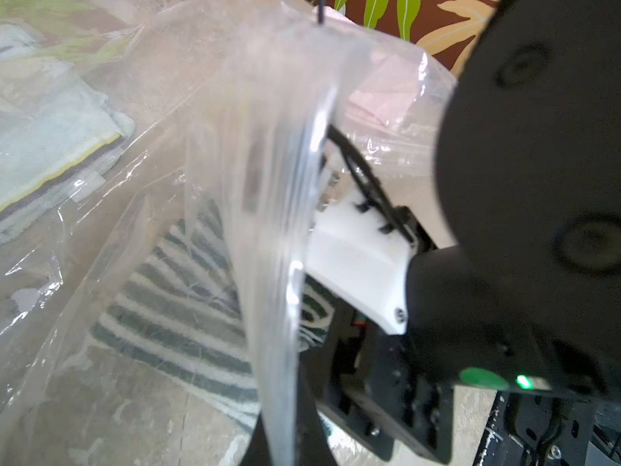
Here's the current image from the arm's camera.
Work out how far the spot at pixel x=14, y=265 is from the camera's viewpoint.
[a] 15.3 inches
[b] 8.2 inches
b
From this vantage point, how far off is the spot at pixel x=179, y=165?
[a] 46.9 inches
[b] 11.1 inches
[c] 96.2 inches
[d] 22.9 inches
b
I need to know which of the spot at pixel x=437, y=446 and the spot at pixel x=44, y=127 is farther from the camera.
[a] the spot at pixel x=437, y=446
[b] the spot at pixel x=44, y=127
b
Estimate, in the real 3D scene, the distance from the spot at pixel x=127, y=40 to the spot at pixel x=133, y=183.
[a] 8.6 inches
[b] 14.4 inches
a
